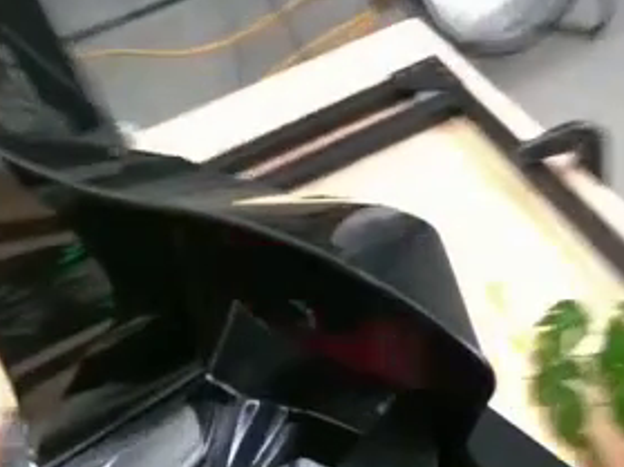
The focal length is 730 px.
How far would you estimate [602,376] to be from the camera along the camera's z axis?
1.301ft

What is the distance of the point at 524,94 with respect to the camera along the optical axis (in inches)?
80.15

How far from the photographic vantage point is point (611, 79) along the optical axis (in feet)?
6.560

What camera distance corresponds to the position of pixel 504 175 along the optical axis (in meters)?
0.623

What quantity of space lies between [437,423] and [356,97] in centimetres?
66.0

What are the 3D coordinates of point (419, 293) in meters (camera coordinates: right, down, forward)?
(0.015, 0.009, 0.102)

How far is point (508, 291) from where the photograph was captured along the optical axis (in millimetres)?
535

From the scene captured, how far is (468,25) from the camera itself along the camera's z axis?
6.557 ft

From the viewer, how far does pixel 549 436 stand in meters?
0.440

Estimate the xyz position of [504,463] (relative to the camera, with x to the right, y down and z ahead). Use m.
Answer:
(0.021, 0.025, 0.075)

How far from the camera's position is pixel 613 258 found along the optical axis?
52.4cm

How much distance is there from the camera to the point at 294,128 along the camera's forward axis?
2.356 ft

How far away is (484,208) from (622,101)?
1530 mm

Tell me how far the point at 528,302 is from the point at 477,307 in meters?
0.038

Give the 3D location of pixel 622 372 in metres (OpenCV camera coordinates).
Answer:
(0.173, 0.077, 0.384)
